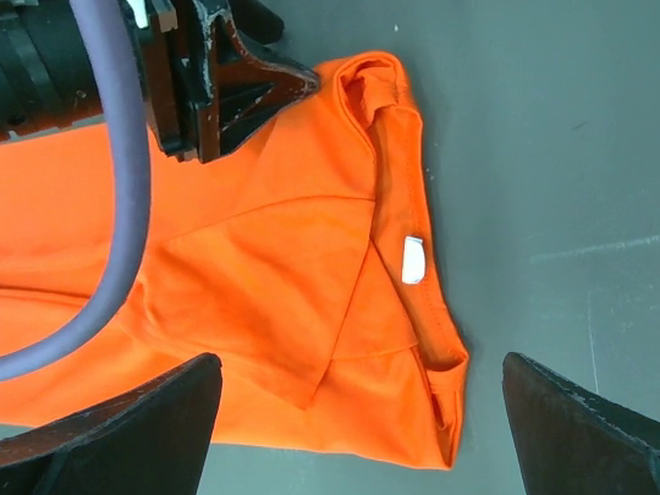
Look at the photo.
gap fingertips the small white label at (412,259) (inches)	6
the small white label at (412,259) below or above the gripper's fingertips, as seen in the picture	above
